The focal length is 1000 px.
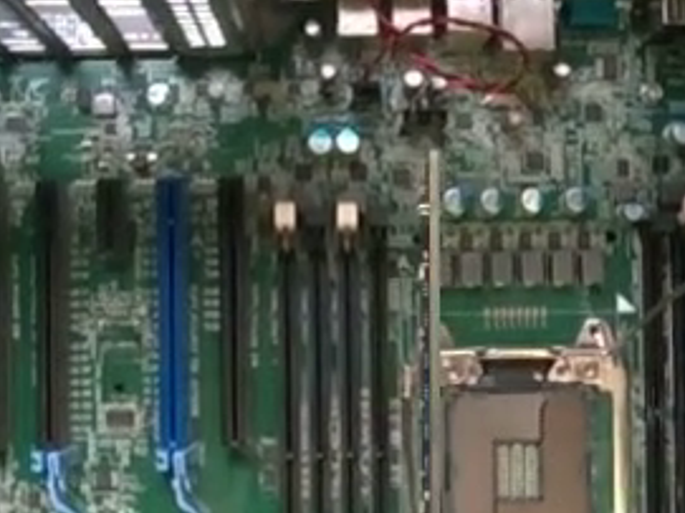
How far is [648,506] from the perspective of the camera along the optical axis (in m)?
0.338

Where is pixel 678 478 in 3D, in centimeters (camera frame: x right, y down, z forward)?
(11.5, 7.6, 33.4)

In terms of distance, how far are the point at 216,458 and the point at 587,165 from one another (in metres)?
0.163

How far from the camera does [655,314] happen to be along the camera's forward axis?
340 mm

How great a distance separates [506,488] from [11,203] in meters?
0.196

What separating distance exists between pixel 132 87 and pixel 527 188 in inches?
5.53

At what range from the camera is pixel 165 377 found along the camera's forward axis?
0.333m

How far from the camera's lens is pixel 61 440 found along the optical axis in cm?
33.1

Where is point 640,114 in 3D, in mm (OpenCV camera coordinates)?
(104, -49, 347)

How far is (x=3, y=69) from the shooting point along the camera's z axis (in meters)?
0.347

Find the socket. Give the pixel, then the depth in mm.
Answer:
[524, 463], 338 mm

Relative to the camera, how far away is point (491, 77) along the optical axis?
347mm

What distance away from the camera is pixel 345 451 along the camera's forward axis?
1.104 feet

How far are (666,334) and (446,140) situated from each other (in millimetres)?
101

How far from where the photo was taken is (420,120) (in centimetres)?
34.1

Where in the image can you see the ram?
(428, 413)
